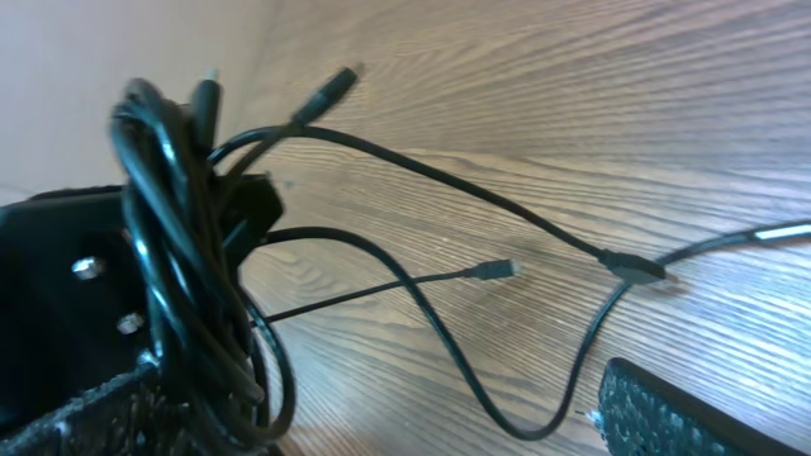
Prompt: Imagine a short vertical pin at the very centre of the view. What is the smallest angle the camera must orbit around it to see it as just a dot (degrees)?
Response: 48 deg

